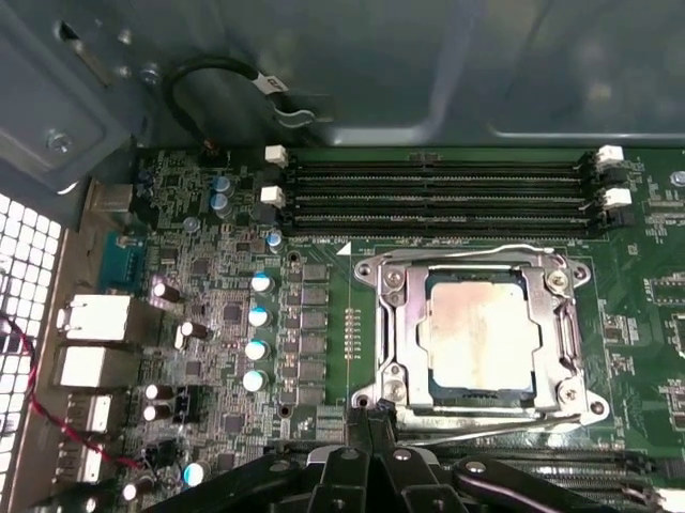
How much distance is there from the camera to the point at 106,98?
145 mm

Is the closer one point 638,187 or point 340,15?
point 340,15

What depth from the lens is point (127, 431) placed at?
176 millimetres

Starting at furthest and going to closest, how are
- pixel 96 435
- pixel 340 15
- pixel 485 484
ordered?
pixel 96 435, pixel 340 15, pixel 485 484

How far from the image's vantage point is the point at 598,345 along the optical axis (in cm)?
17.8

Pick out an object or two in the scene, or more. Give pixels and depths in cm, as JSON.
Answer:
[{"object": "metal-framed motherboard socket", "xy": [391, 322], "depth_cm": 17.9}, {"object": "small square silvery-topped cpu", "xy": [478, 330], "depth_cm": 17.4}]

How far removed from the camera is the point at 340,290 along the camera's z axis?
18.9 centimetres

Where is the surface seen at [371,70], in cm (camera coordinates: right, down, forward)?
(1.2, -7.5, 16.4)

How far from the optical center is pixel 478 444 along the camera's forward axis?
0.17 m

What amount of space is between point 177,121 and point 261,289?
79 millimetres

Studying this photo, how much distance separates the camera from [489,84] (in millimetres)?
167

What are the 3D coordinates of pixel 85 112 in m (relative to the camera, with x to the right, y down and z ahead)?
(-0.085, -0.050, 0.139)

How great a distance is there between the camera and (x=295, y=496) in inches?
4.01

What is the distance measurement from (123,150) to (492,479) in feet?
0.66

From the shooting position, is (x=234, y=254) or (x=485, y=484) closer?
(x=485, y=484)

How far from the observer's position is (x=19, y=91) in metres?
0.12

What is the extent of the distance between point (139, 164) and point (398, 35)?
0.14m

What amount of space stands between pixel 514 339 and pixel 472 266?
0.03 m
